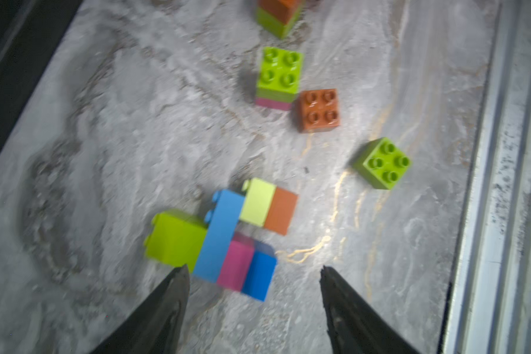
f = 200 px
How far should the hand move laterally to line up with the lime green brick at [383, 164]?
Estimate: 4.3 in right.
Along the gripper's forward direction, how far do the fingertips have left to the lime green brick at [383, 164]?
It's 3.5 in.
Give the up/down error between the gripper's forward axis and the lime green brick at [383, 164], measured in the wrist camera view.
The lime green brick at [383, 164] is 0.6 in up.
